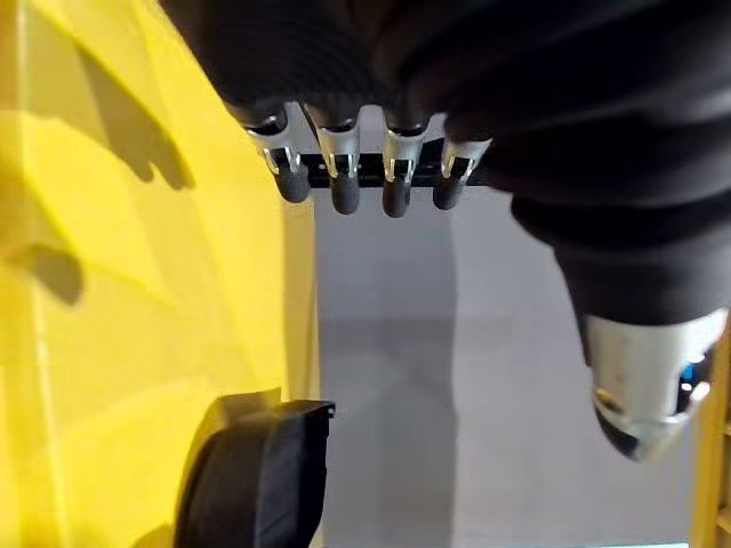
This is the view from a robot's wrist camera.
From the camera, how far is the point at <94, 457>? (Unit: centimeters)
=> Approximately 14.5 cm
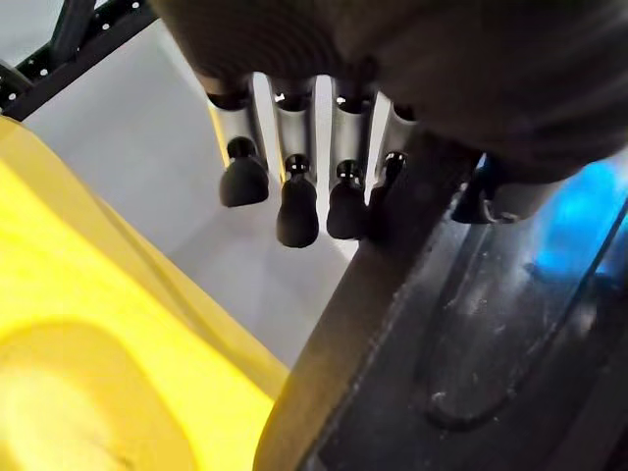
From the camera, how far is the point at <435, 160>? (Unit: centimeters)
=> Approximately 8.4 cm
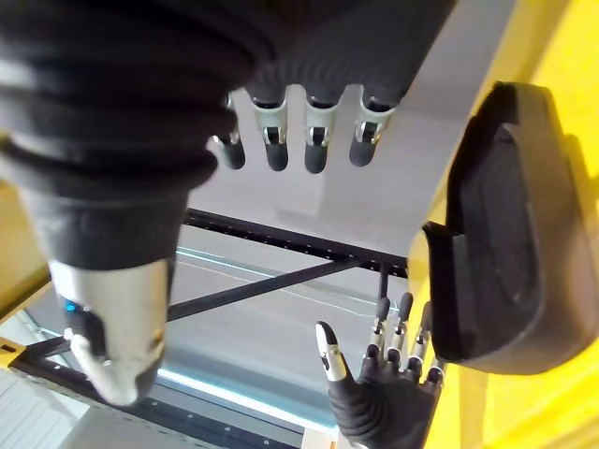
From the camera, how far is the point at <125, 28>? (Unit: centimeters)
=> Approximately 5.7 cm
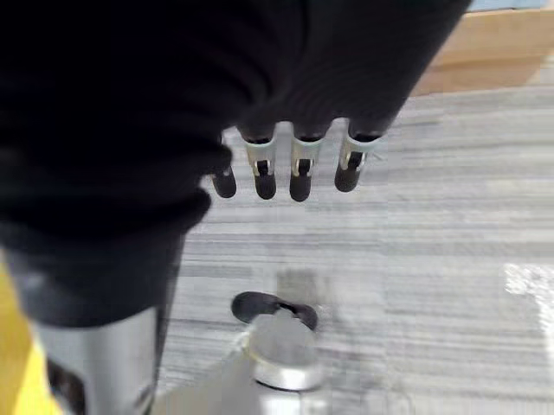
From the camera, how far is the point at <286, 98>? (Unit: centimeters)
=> Approximately 8.8 cm
